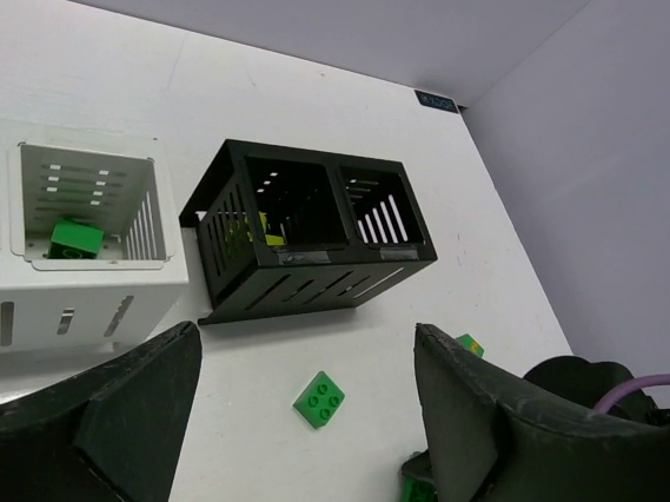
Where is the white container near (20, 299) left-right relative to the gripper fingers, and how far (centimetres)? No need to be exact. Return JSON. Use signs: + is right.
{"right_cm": -16}
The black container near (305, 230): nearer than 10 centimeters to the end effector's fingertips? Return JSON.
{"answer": false}
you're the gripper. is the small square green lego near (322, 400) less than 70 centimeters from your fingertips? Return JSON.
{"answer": true}
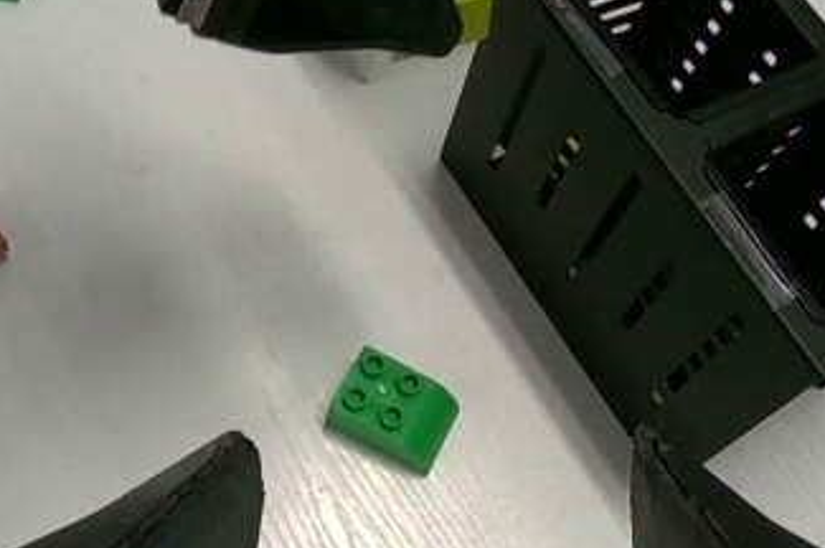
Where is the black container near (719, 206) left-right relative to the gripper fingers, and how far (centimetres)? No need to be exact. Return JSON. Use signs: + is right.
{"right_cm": 8}
